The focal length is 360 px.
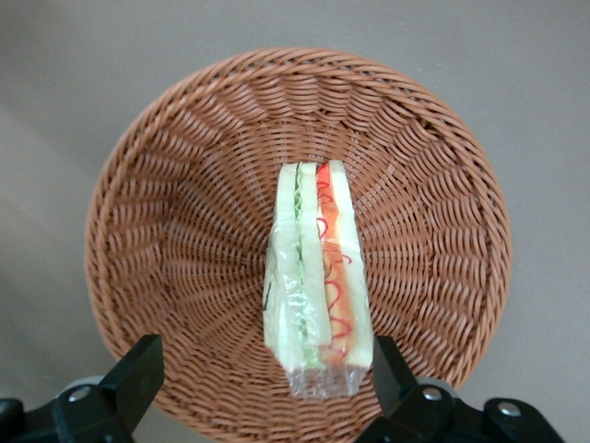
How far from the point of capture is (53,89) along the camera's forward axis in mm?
286

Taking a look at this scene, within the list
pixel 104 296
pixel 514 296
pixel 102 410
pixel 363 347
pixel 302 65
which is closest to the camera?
pixel 102 410

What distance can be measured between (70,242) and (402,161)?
11.20 inches

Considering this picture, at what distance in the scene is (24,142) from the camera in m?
0.293

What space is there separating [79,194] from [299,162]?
0.188 m

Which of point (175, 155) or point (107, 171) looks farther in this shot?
point (175, 155)

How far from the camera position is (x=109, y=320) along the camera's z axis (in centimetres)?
25.4

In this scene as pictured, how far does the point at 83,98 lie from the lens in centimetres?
28.6

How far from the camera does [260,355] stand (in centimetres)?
30.1

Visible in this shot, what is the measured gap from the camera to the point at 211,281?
291mm

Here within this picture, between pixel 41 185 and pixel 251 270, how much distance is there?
7.56 inches

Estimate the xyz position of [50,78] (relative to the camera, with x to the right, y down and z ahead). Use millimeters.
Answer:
(-198, -118, 285)

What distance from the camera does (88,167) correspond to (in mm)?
295

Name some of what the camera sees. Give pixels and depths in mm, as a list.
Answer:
- sandwich (316, 277): 203 mm
- basket (184, 211): 286 mm

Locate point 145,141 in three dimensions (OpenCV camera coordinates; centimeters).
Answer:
(-10.1, -5.6, 23.5)

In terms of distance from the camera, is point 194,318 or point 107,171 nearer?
point 107,171

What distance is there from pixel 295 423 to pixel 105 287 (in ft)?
0.585

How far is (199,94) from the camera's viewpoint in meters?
0.230
